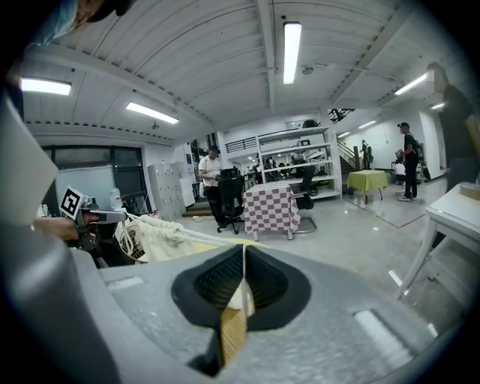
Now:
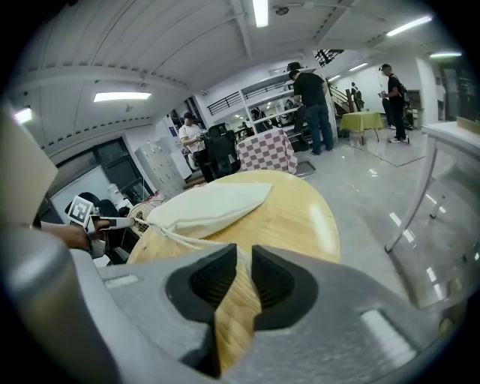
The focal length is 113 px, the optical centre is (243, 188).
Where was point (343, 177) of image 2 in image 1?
[343, 239]
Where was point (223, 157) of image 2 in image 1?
[229, 200]
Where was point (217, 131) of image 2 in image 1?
[228, 174]
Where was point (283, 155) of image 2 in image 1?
[287, 211]
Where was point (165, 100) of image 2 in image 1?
[189, 129]
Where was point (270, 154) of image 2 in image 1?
[274, 208]
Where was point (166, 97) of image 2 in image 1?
[191, 127]
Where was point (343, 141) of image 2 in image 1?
[347, 198]
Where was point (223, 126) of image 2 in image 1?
[236, 171]
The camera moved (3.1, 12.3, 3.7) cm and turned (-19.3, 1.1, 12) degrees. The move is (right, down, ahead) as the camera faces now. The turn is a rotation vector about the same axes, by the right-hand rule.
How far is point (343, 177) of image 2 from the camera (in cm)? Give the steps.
Match in image 1: (343, 239)
Lens distortion: too large to triangulate
Depth by eye: about 124.5 cm
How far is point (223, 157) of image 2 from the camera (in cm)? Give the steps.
Match in image 1: (229, 200)
Lens distortion: small
With the camera's turn undone = (229, 200) rotated by (19.3, -1.1, -12) degrees = (225, 165)
Disparity in y = 165 - 157 = 8 px, too small to triangulate
Depth by eye: about 184.4 cm
